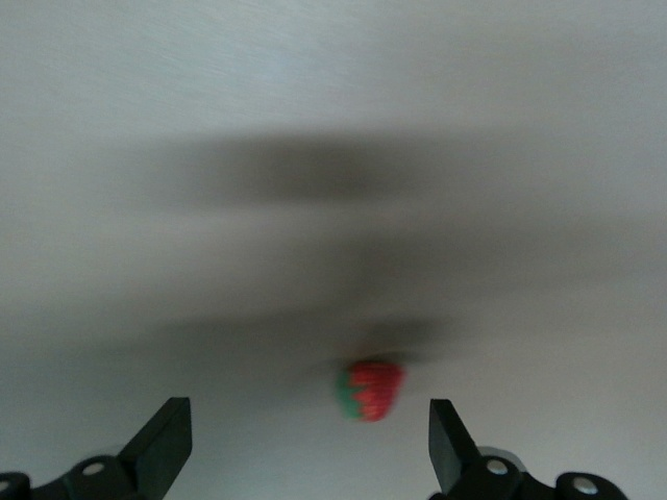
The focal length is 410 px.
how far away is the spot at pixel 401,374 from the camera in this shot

22.1 centimeters

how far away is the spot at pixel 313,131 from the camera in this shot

17.5 centimeters

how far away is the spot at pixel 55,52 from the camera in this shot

15.5 centimeters

